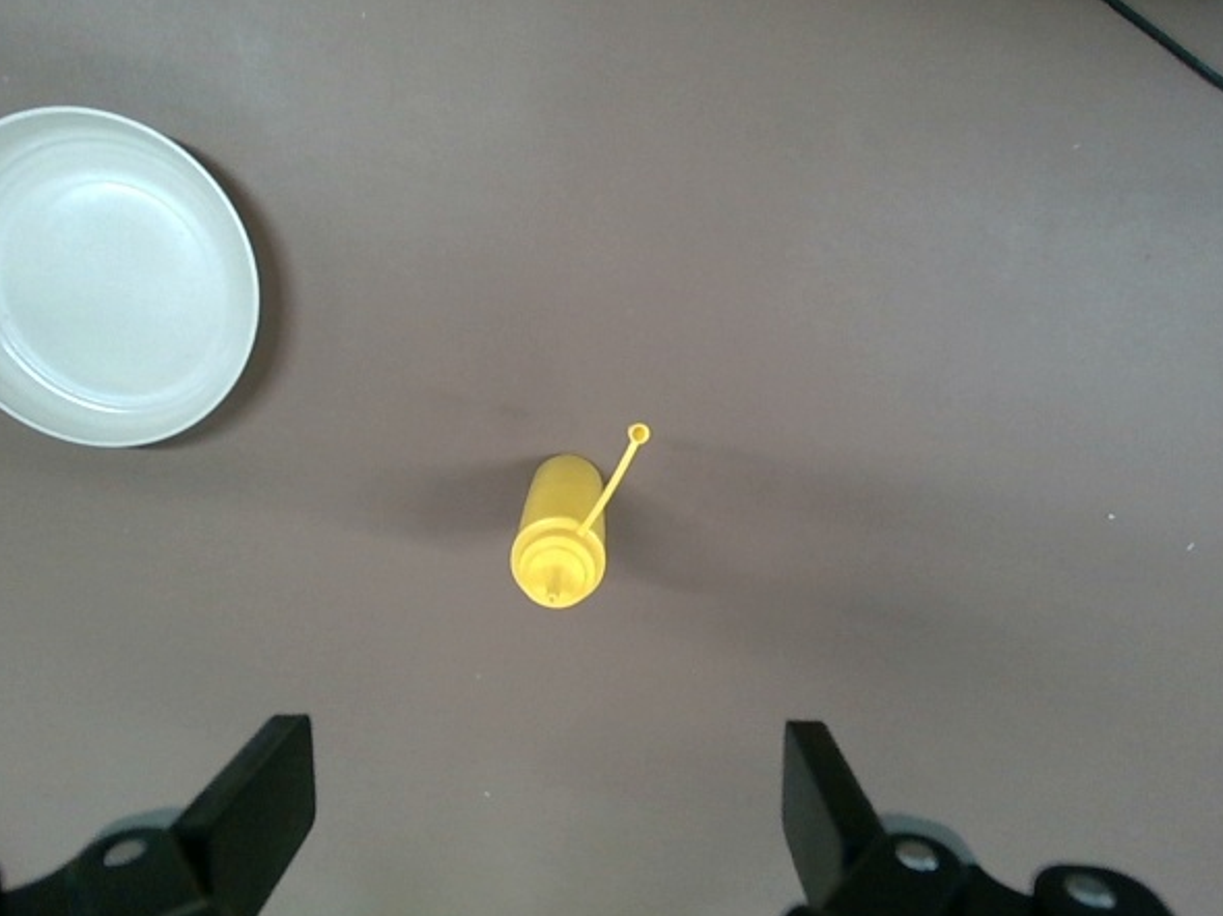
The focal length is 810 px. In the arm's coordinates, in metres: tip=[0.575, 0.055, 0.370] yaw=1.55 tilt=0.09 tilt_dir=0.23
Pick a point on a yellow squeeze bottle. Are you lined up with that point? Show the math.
Yellow squeeze bottle: at (558, 556)
Going straight down, the gripper lands at: (573, 423)
Gap right in the image ≈ -0.007 m
Gap up in the image ≈ -0.040 m
Image right, in the arm's axes = (cos(yaw), sin(yaw)) = (cos(1.55), sin(1.55)) = (0.021, 1.000)
Image up, in the arm's axes = (-sin(yaw), cos(yaw)) = (-1.000, 0.021)
Move = gap right · image right + gap up · image up = -0.007 · (0.021, 1.000) + (-0.040) · (-1.000, 0.021) = (0.040, -0.008) m
Goal = tip + move = (0.575, 0.055) + (0.040, -0.008) = (0.615, 0.047) m
Length of the move = √(0.040² + (-0.008)²) = 0.041 m
Lined up (within 0.02 m)? 0.041 ≥ 0.02, so no
